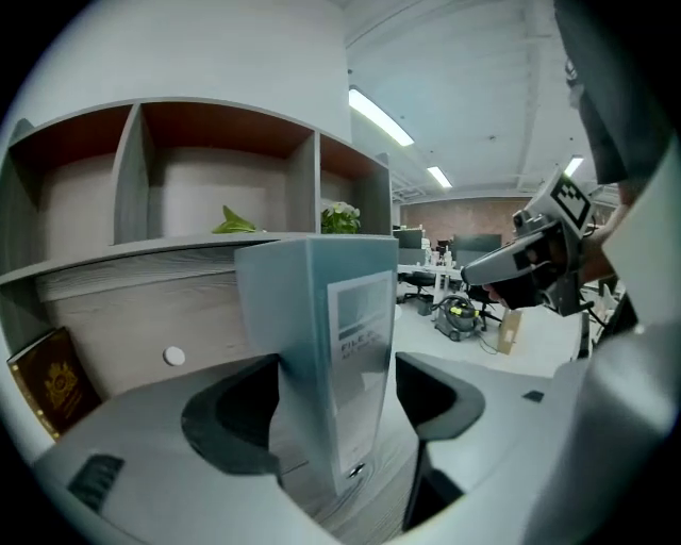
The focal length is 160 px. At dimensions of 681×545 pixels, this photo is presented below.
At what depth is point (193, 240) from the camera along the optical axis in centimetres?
15.9

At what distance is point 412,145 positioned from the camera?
2.27m

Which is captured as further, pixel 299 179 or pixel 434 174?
pixel 434 174

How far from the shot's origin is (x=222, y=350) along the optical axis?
304 millimetres

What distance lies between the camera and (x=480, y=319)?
1.67m

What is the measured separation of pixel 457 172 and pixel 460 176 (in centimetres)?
21.5

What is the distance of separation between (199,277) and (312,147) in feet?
1.11

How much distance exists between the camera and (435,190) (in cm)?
398.7

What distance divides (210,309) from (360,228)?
1.569 feet

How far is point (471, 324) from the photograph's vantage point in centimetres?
146.7

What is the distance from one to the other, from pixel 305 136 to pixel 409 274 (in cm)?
285.2

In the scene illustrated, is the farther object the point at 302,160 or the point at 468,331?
the point at 468,331

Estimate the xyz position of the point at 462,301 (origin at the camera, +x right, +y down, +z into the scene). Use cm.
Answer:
(144.3, 30.8, 158.8)

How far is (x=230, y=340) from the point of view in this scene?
1.033 feet

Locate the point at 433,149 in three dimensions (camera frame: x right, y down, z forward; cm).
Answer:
(175.7, -233.5, 225.5)

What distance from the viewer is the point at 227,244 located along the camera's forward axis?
22.8 centimetres

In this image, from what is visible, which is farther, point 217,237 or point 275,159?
point 275,159

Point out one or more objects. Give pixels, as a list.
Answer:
- blue file box [320,330]
